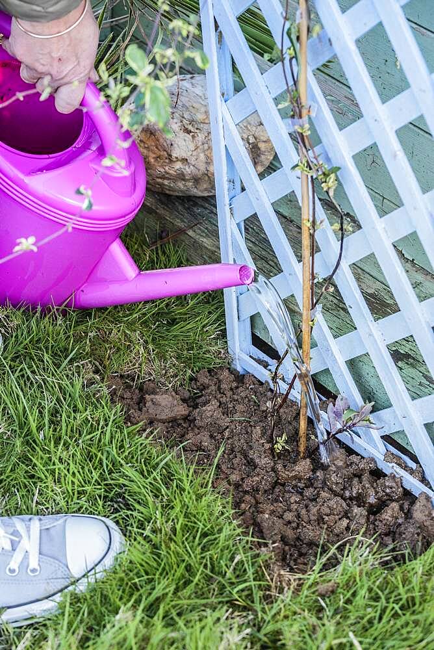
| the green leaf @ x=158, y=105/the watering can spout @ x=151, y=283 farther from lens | the watering can spout |
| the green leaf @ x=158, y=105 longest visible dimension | 0.05 meters |
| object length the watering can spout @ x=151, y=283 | 0.25 meters |
